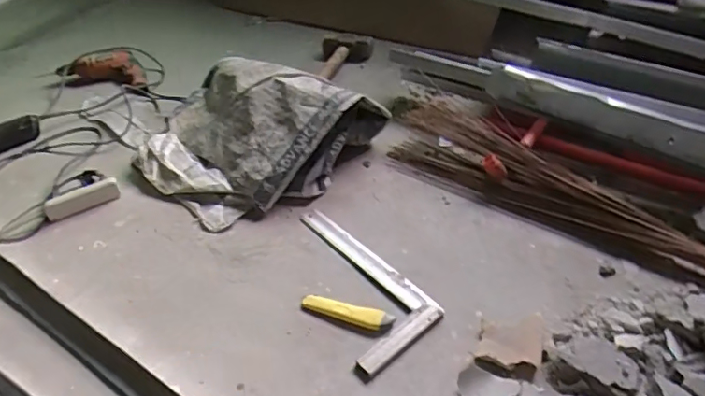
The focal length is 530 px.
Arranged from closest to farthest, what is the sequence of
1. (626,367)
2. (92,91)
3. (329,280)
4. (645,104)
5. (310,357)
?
(626,367) → (310,357) → (329,280) → (645,104) → (92,91)

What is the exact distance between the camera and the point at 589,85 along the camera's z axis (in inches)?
40.22

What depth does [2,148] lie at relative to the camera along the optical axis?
126.2cm

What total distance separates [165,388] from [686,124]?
0.965 metres

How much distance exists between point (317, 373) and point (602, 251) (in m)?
0.528

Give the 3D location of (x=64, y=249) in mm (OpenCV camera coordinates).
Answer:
(-547, 99, 1006)

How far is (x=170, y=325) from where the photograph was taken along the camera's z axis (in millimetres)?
866

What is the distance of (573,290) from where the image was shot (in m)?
0.854

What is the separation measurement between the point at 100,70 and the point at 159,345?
947 millimetres

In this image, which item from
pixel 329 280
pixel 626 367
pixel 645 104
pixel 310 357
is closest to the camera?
pixel 626 367

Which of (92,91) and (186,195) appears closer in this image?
(186,195)

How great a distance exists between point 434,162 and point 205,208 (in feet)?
1.556

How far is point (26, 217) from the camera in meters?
1.051

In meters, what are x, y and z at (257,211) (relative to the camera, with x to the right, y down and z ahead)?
(-0.187, 0.027, 1.041)

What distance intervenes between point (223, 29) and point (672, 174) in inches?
53.85

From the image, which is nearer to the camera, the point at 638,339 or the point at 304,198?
the point at 638,339

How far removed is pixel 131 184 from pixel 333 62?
2.089 feet

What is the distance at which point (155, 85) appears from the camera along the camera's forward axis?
57.60 inches

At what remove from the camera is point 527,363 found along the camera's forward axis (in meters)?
0.753

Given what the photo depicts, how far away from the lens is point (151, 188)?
1116 mm

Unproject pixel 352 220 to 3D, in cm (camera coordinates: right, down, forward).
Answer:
(0.1, 4.4, 101.5)

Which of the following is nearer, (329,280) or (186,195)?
(329,280)

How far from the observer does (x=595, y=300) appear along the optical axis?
2.742 feet
